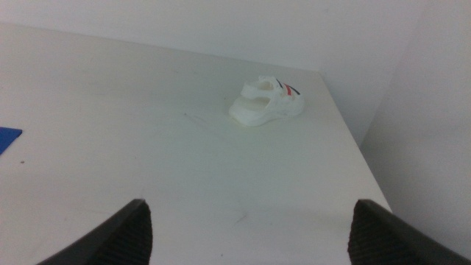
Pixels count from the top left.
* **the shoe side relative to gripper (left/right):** Right.
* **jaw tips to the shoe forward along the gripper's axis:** 36.4 cm.
